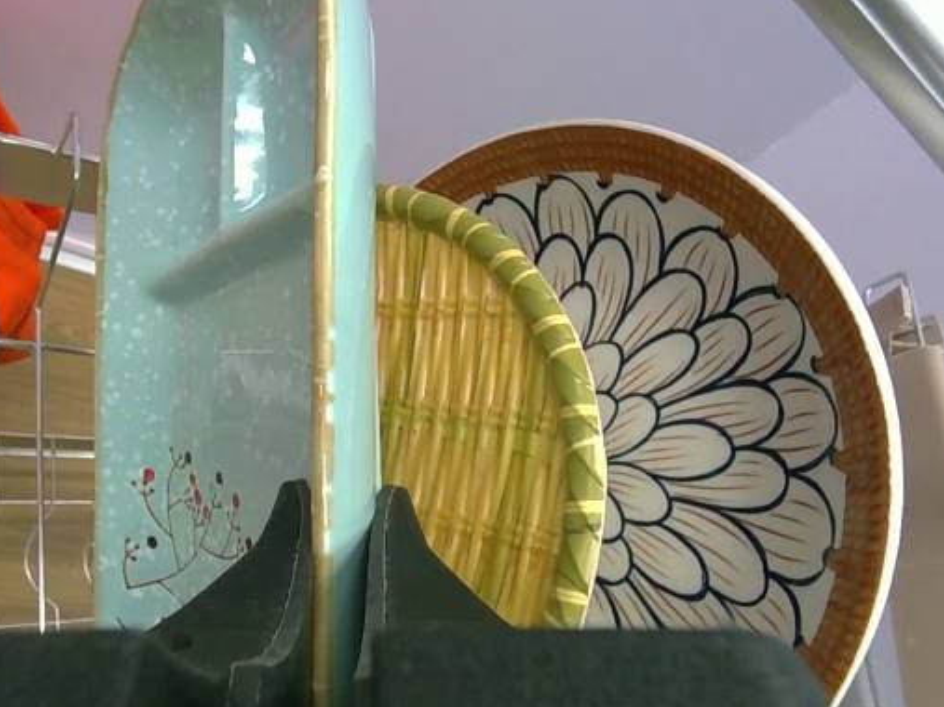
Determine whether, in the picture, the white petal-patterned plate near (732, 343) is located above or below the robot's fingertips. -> The white petal-patterned plate near (732, 343) appears above the robot's fingertips in the picture.
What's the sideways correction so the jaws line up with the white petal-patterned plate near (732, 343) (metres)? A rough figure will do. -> Around 0.10 meters right.
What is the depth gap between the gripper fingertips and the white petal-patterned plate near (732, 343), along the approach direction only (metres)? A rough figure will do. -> 0.05 meters forward.
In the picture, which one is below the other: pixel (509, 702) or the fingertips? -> In the picture, pixel (509, 702) is below the fingertips.
